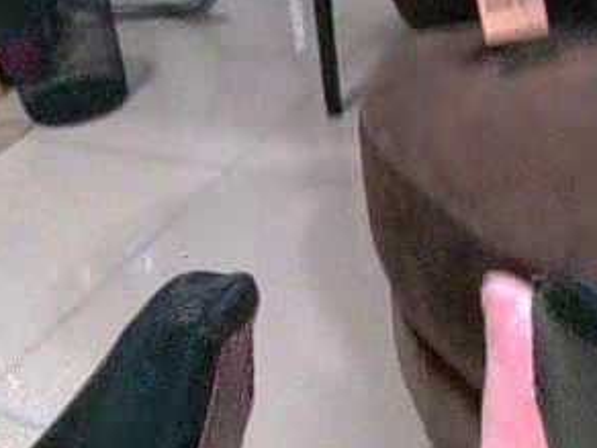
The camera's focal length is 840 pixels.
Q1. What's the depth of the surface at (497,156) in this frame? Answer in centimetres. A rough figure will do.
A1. Estimated at 50 centimetres.

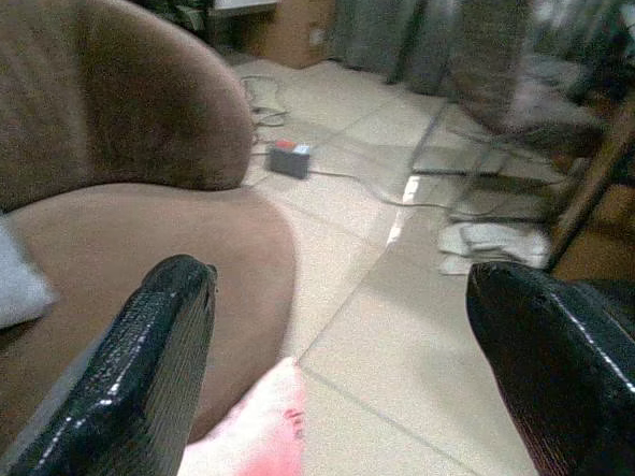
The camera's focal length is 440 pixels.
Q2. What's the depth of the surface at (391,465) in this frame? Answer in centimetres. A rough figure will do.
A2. Estimated at 86 centimetres.

